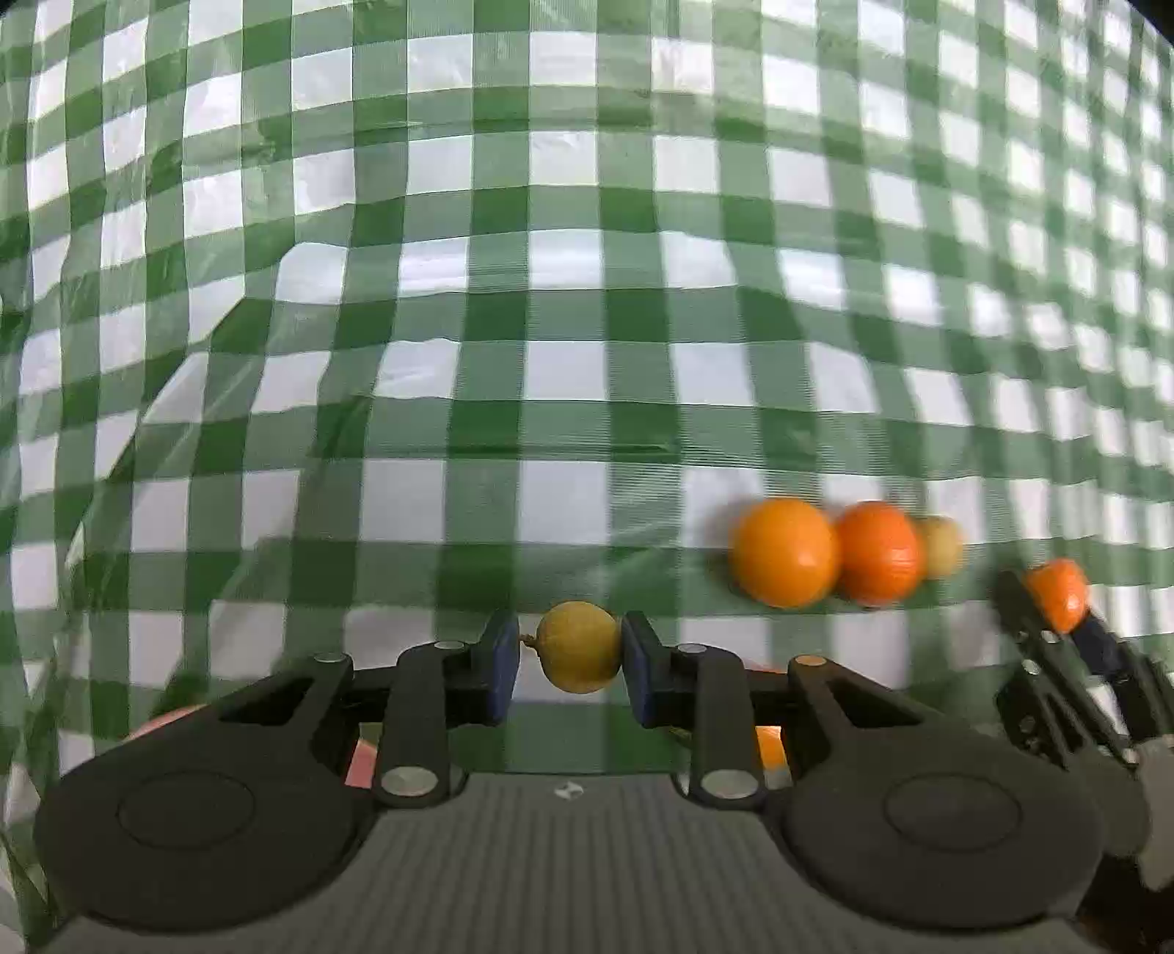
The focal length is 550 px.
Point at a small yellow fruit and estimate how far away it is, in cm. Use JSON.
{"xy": [577, 641], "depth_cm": 13.3}
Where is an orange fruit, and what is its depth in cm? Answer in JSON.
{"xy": [784, 555], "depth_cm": 17.1}
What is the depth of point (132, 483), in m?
0.183
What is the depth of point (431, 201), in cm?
23.3
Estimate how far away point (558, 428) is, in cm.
20.9
